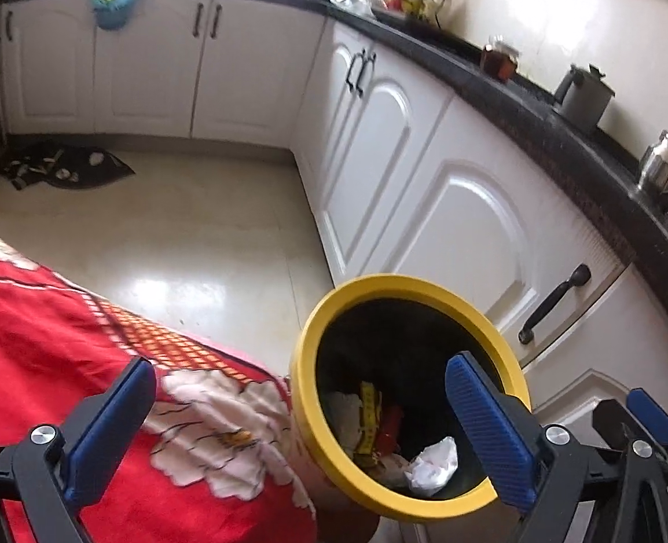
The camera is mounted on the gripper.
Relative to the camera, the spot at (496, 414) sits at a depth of 8.2 cm.
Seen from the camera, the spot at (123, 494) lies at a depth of 13.4 cm.
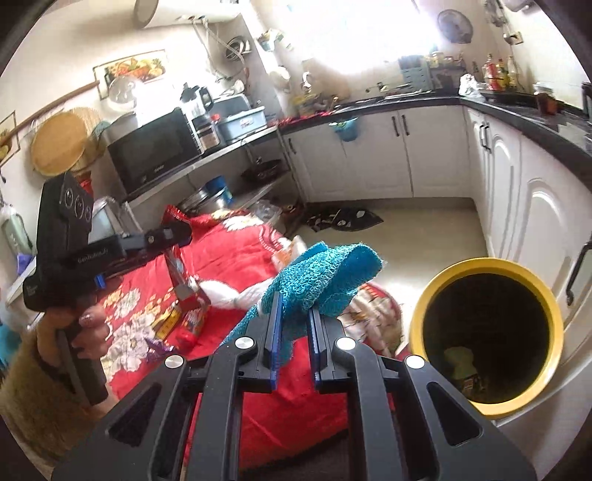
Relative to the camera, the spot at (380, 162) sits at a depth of 132.0 cm.
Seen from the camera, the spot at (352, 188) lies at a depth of 155.2 cm.
